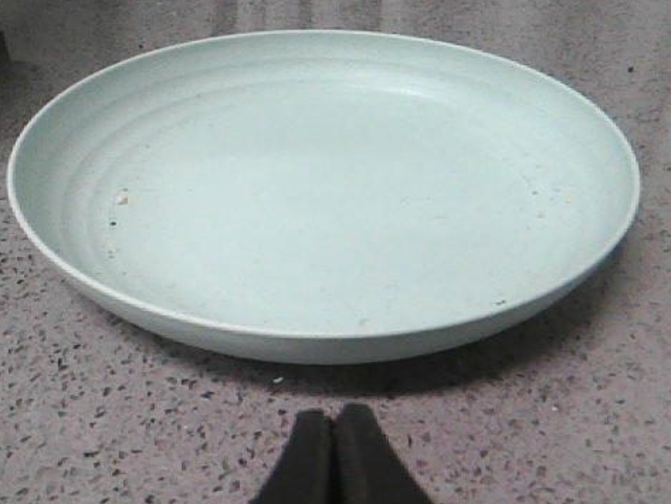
- what is distance between the spot at pixel [668, 229] and the spot at pixel [199, 455]
(A) 30 cm (B) 18 cm
- B
- How far is the spot at pixel [199, 455] from where the picture was taken?
(A) 123 cm (B) 32 cm (C) 16 cm (D) 63 cm
- C
- Range to the spot at pixel [95, 20]?
(A) 86 cm (B) 19 cm (C) 41 cm
- C
- What's the camera depth reading for the spot at pixel [512, 412]?
(A) 55 cm (B) 17 cm (C) 26 cm (D) 38 cm
- B
- Tell me the distance from the viewpoint to the spot at pixel [439, 440].
(A) 17 cm (B) 58 cm (C) 31 cm (D) 9 cm
- A
- Tell me the distance from the viewpoint to the spot at pixel [207, 3].
(A) 44 cm (B) 25 cm (C) 77 cm (D) 135 cm
- A
- The spot at pixel [460, 341] is it farther from camera than the spot at pixel [668, 229]?
(A) Yes (B) No
- B
